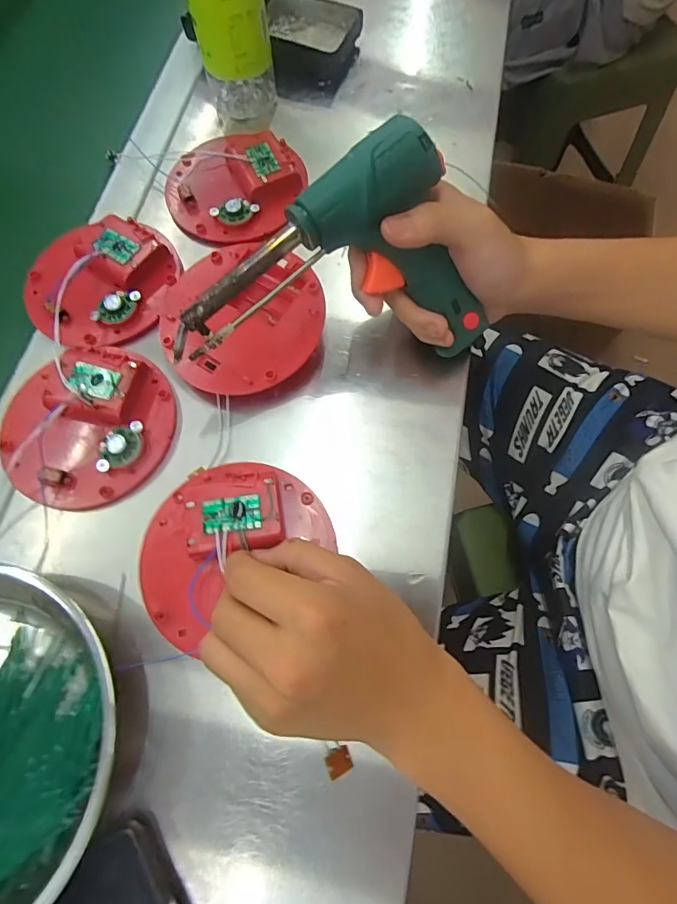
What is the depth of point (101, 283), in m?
0.357
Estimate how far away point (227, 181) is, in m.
0.385
